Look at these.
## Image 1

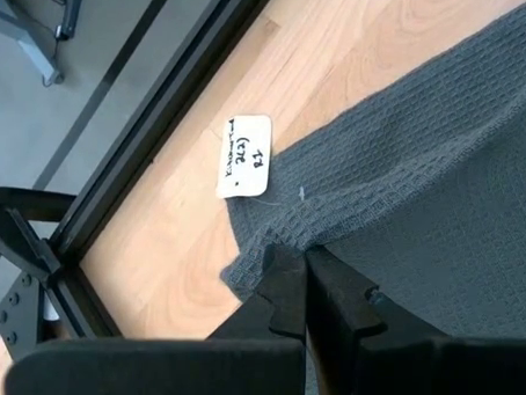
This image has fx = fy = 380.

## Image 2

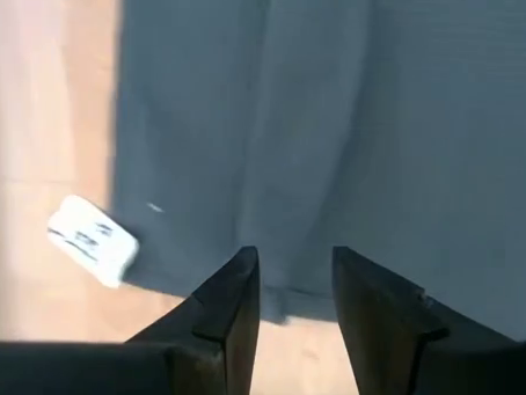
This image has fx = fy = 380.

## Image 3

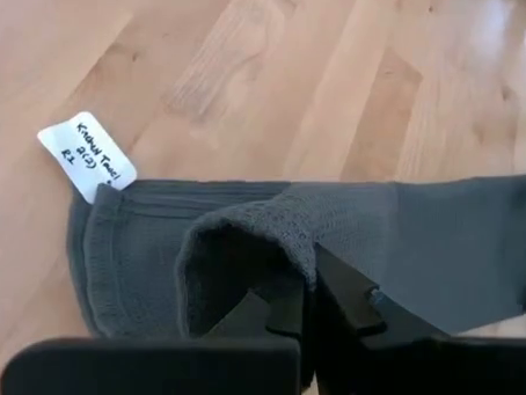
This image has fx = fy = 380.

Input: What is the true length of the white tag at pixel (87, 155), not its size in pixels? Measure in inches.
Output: Around 2 inches, longest side.
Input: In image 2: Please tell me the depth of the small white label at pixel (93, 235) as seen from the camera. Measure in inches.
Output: Depth: 9 inches.
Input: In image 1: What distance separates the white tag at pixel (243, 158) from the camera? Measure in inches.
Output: It's roughly 9 inches from the lens.
